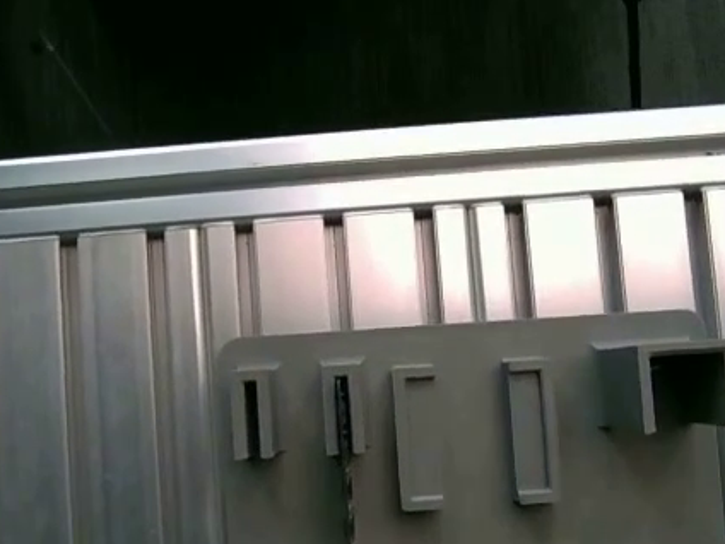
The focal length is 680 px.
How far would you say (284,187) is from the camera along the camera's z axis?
305 millimetres

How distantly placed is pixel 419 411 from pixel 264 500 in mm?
76

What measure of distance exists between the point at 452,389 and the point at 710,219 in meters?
0.138

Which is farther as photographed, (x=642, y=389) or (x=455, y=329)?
(x=455, y=329)

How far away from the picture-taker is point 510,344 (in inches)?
11.40

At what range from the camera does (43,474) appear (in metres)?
0.281

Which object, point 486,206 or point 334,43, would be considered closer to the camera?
point 486,206

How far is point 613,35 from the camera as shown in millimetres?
1173

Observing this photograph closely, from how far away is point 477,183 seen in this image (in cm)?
30.7

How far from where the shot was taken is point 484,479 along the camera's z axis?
281mm

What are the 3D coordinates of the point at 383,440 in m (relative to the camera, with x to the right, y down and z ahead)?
(0.009, 0.071, 0.281)

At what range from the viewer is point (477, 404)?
0.285m

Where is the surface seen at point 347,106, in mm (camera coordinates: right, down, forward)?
(-25, -269, 1143)

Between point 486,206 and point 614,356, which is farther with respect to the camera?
point 486,206

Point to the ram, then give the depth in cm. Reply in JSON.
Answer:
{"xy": [346, 496], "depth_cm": 26.8}

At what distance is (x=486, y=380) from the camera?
0.287 m

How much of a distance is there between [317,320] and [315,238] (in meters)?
0.036

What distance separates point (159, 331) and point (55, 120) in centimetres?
98.5
